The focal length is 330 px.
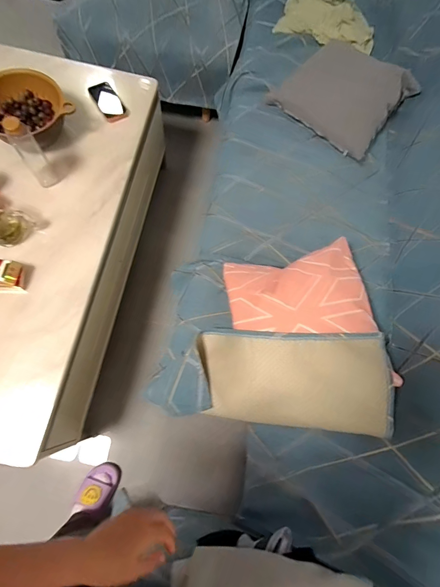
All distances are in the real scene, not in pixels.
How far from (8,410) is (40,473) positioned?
483 mm

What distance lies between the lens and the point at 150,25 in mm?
1345

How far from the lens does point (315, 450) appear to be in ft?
2.639

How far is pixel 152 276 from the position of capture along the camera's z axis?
1.624 metres

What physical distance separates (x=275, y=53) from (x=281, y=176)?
22.09 inches

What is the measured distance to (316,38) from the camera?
1.256 m

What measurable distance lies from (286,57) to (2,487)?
5.898 ft

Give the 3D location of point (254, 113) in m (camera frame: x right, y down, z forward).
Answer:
(0.122, -0.635, 1.164)

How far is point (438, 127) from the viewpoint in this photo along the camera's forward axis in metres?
0.954

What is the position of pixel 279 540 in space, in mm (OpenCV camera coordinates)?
(113, 471, 618)

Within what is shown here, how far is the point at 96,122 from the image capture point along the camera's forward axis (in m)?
1.095

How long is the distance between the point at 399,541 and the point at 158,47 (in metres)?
1.784

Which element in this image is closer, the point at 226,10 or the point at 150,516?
the point at 150,516

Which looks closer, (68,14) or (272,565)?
(272,565)

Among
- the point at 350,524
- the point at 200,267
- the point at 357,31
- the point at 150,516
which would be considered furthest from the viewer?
the point at 357,31

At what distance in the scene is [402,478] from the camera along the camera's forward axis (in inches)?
29.11

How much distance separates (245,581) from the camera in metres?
0.547

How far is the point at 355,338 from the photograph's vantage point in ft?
2.514

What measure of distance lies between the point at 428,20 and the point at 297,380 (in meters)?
1.327

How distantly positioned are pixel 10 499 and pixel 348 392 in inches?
44.10

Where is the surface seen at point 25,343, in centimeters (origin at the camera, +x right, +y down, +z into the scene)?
(-50.6, 13.0, 85.9)

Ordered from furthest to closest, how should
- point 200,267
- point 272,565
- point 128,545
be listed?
point 200,267
point 272,565
point 128,545

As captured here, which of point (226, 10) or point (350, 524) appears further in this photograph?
point (226, 10)
